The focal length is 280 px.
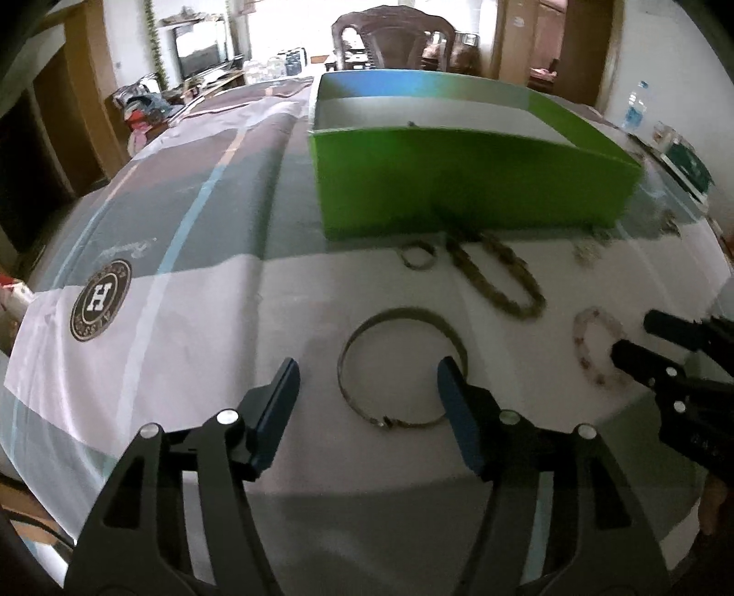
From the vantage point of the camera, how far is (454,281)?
0.160m

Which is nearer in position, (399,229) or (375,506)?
(375,506)

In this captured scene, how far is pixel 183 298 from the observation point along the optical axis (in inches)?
6.08

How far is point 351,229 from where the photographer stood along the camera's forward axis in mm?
175

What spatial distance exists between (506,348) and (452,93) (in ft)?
1.000

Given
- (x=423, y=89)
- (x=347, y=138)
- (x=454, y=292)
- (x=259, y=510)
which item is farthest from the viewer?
(x=423, y=89)

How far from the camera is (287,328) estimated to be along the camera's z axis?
5.62 inches

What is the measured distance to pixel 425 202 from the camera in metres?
0.164

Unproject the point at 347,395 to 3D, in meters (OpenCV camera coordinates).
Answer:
(-0.009, 0.048, 0.122)

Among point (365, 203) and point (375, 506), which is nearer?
point (375, 506)

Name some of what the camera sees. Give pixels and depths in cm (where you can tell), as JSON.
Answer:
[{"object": "green box", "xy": [468, 179], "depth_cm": 15.1}, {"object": "thin metal bangle", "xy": [399, 372]}, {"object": "small ring", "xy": [417, 255]}, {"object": "brown bead necklace", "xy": [500, 280]}, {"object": "pink bead bracelet", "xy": [596, 349]}]

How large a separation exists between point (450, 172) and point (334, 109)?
0.659 feet

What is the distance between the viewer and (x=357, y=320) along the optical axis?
145 millimetres

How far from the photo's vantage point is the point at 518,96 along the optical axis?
26.8 cm

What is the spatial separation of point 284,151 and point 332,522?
314 millimetres

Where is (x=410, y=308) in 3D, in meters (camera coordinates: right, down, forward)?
(0.023, 0.010, 0.149)

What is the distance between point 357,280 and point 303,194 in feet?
0.328

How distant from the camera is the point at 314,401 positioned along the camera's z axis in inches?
4.72
